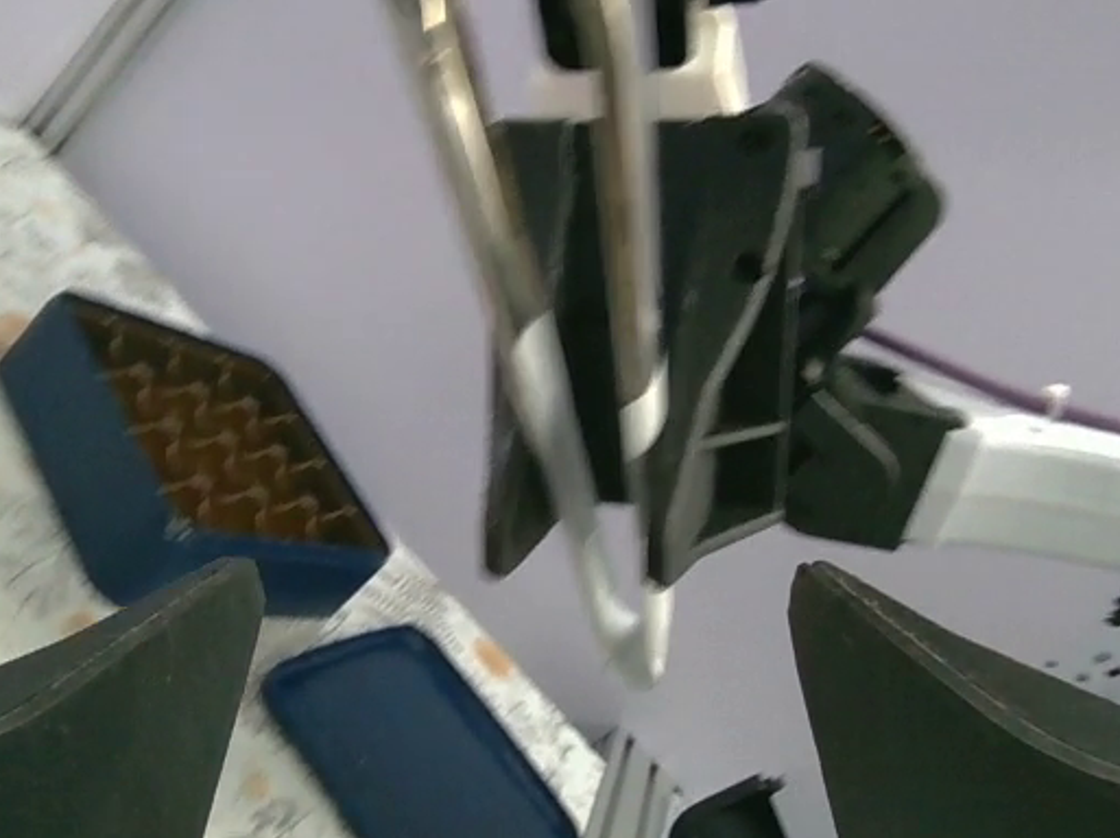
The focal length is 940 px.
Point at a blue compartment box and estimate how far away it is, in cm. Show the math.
Pixel: (184, 461)
Edges: (66, 295), (276, 615)
Span in the image = √((276 - 66)² + (615 - 295)²) = 383 px
Physical span ≈ 21.2 cm
Depth = focal length × physical span / span in the image = 940 × 21.2 / 383 = 52.0 cm
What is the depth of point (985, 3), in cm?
67.7
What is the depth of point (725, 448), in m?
0.235
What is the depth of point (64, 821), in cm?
8.9
